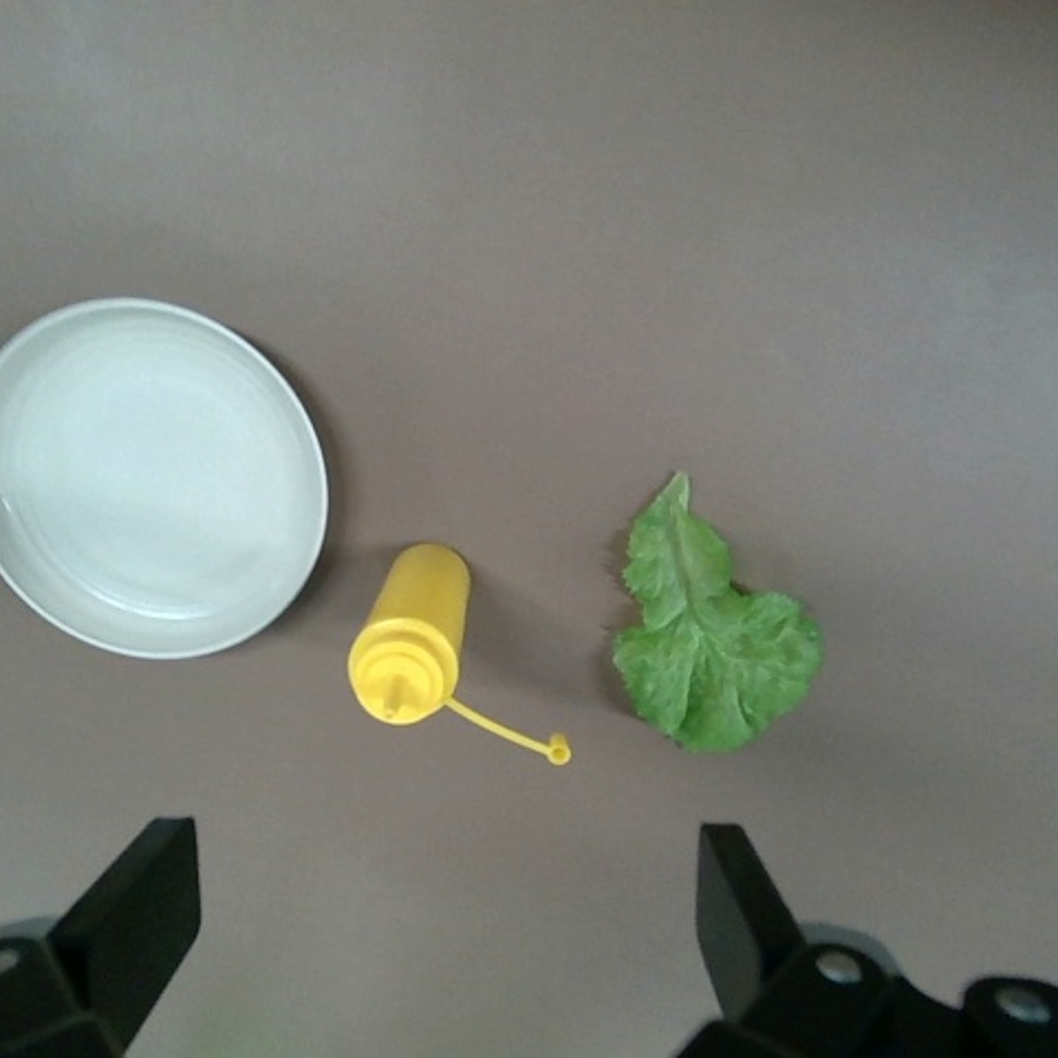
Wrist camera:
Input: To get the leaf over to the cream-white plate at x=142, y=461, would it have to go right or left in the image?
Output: left
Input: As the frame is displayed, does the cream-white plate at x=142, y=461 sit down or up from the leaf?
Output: up
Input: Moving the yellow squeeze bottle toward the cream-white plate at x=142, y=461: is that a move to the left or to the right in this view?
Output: left
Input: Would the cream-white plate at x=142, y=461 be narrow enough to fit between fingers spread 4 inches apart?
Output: no
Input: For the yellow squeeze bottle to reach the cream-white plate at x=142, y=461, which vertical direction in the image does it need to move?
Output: up
